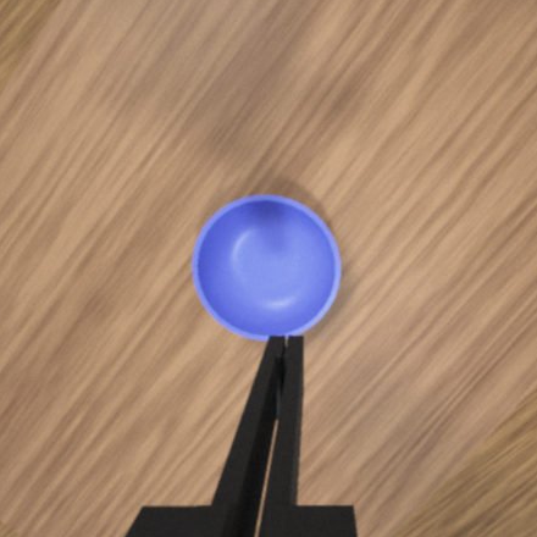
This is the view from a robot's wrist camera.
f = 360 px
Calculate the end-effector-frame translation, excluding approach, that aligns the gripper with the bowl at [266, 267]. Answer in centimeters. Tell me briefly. 2.0 cm left and 2.3 cm up in the tool frame.
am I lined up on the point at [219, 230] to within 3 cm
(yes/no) no
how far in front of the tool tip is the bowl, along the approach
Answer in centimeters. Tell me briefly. 8.8 cm in the pointing direction.
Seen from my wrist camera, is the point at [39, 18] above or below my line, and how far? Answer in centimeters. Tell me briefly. Roughly 17.4 cm up.
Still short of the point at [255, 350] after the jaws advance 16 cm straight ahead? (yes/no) no
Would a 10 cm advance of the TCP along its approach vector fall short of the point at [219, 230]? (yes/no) no
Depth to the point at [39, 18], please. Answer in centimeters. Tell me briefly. 21.8 cm or so.
